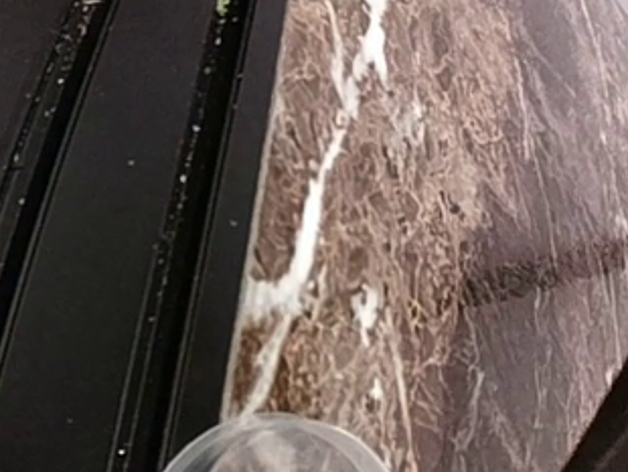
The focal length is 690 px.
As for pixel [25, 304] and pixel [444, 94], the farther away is pixel [444, 94].
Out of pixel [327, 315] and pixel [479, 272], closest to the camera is pixel [327, 315].
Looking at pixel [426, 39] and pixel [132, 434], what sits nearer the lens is pixel [132, 434].
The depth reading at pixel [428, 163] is 18.3 cm.
